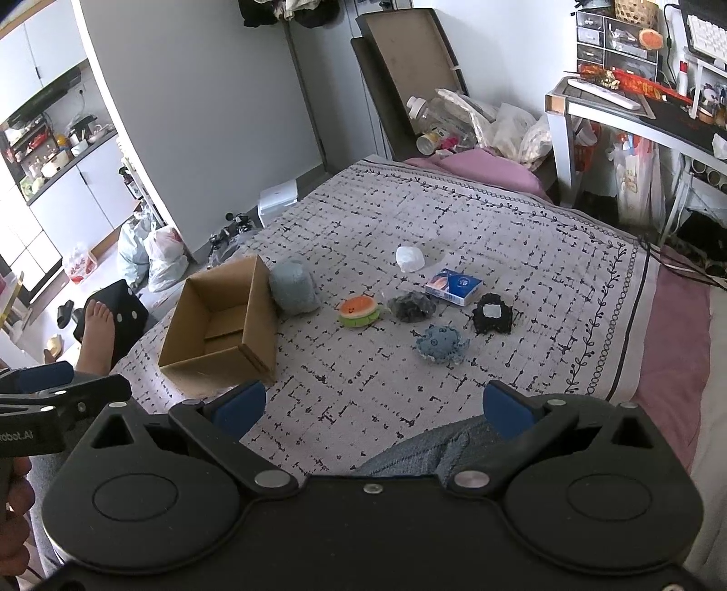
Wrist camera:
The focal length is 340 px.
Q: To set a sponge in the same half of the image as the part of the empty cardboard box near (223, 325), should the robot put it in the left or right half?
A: left
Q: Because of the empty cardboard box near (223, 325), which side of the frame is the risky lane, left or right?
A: left
